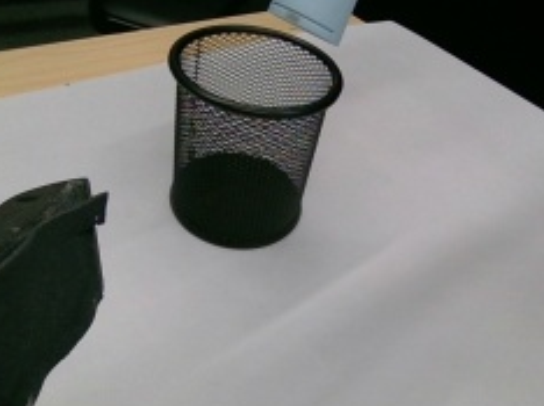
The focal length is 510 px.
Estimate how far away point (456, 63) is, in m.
0.57
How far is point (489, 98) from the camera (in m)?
0.52
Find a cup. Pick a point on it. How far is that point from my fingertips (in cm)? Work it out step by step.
Where the fingertips would meet: pixel (356, 206), depth: about 11.2 cm
Cup: pixel (259, 80), depth: about 31.2 cm
Forward = object depth - fingertip depth = 31.2 - 11.2 = 20.0 cm
Right of the fingertips: about -4.2 cm
Down from the fingertips: about -7.5 cm
Distance = sqrt(forward^2 + right^2 + down^2) = sqrt(20.0^2 + (-4.2)^2 + (-7.5)^2) = 21.8 cm
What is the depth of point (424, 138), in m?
0.43
